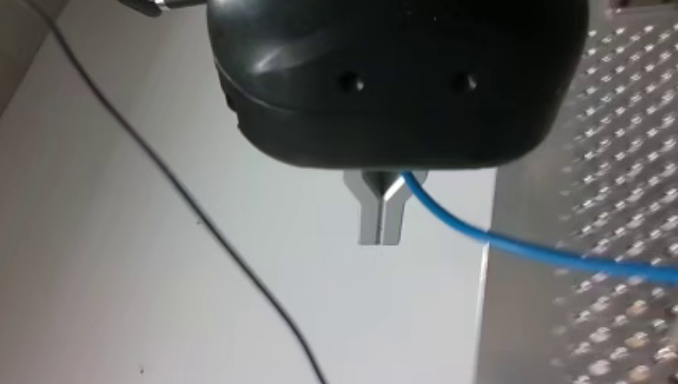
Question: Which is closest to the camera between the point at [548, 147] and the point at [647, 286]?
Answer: The point at [647, 286]

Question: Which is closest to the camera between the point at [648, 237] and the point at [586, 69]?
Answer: The point at [648, 237]

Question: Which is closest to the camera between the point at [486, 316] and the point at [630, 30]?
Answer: The point at [486, 316]

